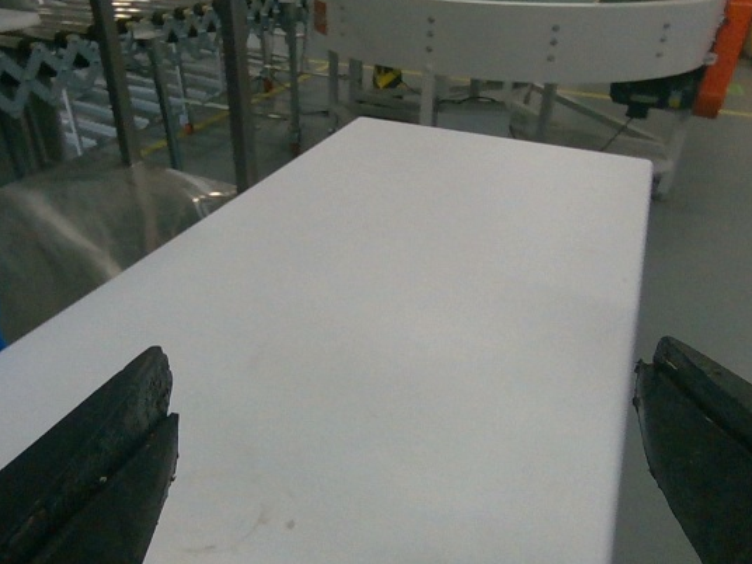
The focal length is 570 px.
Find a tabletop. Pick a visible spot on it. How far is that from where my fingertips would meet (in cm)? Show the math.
Where the fingertips would meet: at (410, 369), depth ≈ 10.0 cm
Tabletop: at (434, 298), depth ≈ 56.9 cm
Forward = object depth - fingertip depth = 56.9 - 10.0 = 46.9 cm
Right of the fingertips ≈ 6.4 cm
Down from the fingertips ≈ 3.5 cm
Straight-line distance = √(forward² + right² + down²) = √(46.9² + 6.4² + 3.5²) = 47.5 cm
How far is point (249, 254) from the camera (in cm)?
63.9
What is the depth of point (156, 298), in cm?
56.3
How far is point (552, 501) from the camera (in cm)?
36.7
